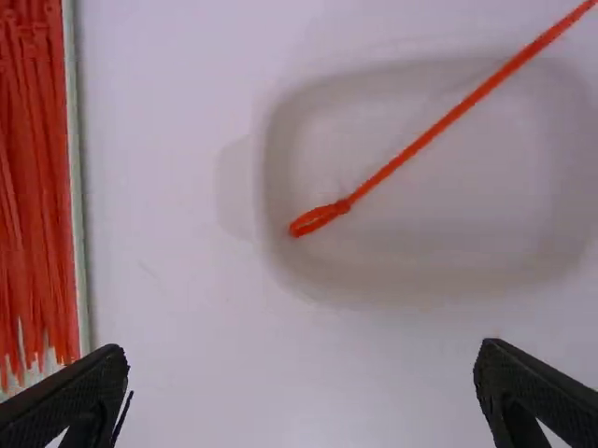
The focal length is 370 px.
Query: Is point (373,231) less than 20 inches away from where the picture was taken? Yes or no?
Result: Yes.
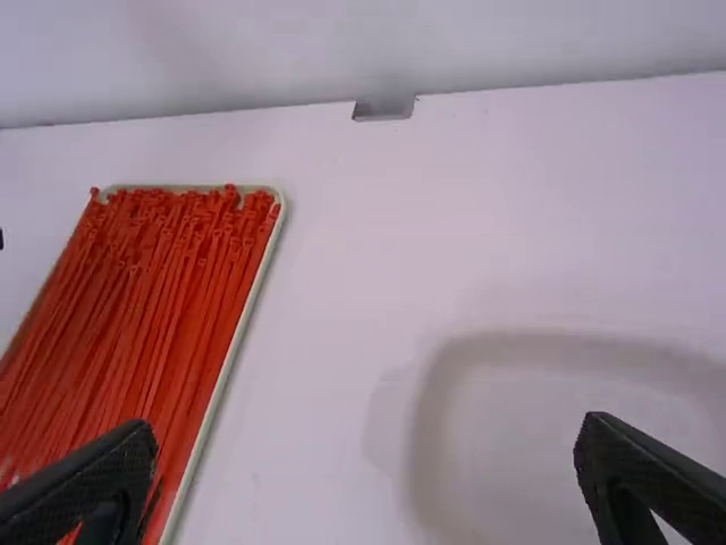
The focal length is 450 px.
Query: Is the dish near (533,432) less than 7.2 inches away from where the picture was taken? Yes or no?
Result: No.
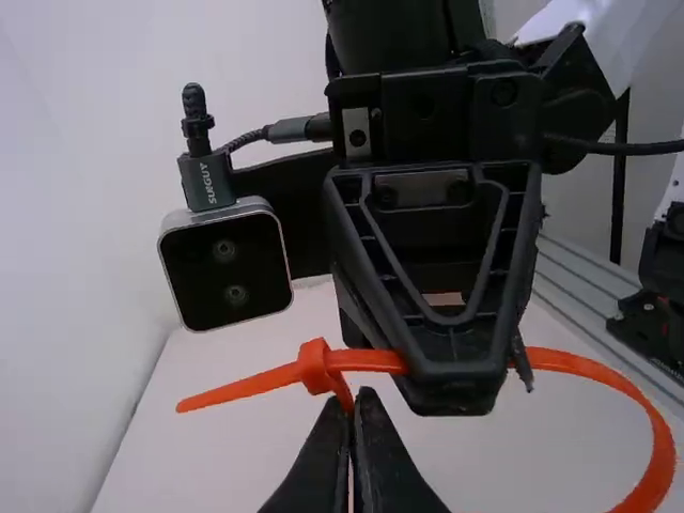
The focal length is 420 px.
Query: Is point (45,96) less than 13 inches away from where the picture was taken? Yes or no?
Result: No.
